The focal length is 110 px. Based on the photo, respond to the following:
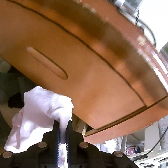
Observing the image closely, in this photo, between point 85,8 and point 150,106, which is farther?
point 150,106

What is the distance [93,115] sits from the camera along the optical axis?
24.8 centimetres

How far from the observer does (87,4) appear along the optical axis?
0.10 m

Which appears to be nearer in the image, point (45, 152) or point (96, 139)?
point (45, 152)

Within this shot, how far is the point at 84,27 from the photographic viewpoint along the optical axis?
0.14m

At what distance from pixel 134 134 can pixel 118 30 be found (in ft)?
2.98

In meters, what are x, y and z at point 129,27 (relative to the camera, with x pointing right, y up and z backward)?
(0.054, 0.062, -0.108)

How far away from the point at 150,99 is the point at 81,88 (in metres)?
0.13

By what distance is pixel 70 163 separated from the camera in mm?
57

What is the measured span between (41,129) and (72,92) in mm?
115

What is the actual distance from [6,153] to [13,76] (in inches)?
11.24

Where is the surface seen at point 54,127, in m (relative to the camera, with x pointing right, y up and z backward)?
(-0.027, -0.041, -0.098)

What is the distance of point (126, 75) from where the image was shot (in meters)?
0.17

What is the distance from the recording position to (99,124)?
0.26m

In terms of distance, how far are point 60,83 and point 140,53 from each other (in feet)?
0.52

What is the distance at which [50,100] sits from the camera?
0.10 m

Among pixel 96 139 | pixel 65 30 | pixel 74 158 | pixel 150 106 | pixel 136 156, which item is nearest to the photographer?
pixel 74 158

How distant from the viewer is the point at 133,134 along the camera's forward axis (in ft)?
2.60

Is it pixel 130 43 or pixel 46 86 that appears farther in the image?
pixel 46 86

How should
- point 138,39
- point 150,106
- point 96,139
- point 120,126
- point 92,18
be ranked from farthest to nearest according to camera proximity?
point 96,139
point 120,126
point 150,106
point 92,18
point 138,39

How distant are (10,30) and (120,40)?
0.20 meters

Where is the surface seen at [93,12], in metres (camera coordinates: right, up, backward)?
(0.014, 0.078, -0.107)

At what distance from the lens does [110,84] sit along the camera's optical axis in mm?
190
